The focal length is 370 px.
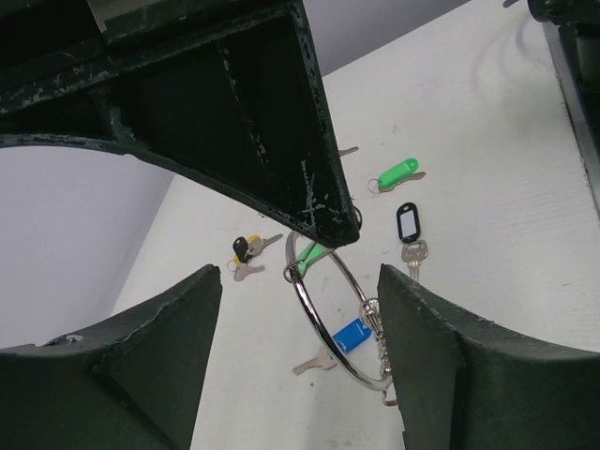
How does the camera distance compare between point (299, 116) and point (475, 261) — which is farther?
point (475, 261)

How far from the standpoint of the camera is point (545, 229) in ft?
0.927

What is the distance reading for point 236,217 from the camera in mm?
568

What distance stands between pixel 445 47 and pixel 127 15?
48.7 centimetres

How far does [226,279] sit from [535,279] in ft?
1.180

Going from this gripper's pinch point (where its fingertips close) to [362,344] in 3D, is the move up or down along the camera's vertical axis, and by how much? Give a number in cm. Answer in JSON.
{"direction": "down", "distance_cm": 8.5}

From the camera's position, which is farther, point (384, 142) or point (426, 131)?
point (384, 142)

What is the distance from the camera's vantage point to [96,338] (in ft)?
0.244

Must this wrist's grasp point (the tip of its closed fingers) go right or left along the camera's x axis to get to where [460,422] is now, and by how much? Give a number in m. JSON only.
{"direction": "right", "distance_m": 0.032}

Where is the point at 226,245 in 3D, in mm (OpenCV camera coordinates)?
(-109, 24, 544)

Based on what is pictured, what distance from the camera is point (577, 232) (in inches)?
10.53

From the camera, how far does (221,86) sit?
10.8cm

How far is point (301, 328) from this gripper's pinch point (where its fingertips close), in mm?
243

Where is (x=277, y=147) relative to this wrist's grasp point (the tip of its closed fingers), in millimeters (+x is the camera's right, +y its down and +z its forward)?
(-7, -44, -30)

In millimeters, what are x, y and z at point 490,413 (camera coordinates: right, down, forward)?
(32, 31, 62)

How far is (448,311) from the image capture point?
9.6cm

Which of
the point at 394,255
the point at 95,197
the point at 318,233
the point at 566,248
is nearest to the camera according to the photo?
the point at 318,233

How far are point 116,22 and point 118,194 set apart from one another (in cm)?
73.5

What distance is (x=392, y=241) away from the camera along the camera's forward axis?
36.6cm

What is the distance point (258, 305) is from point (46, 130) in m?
0.351

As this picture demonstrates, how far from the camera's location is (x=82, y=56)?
0.310 feet

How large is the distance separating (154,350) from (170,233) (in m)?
0.634

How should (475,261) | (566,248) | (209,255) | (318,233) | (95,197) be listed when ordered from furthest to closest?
1. (95,197)
2. (209,255)
3. (475,261)
4. (566,248)
5. (318,233)

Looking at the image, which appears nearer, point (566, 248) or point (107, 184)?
point (566, 248)

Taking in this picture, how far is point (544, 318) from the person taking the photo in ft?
0.827

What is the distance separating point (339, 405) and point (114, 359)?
0.281 metres

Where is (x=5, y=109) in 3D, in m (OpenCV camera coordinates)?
(-0.078, -0.032, 0.096)
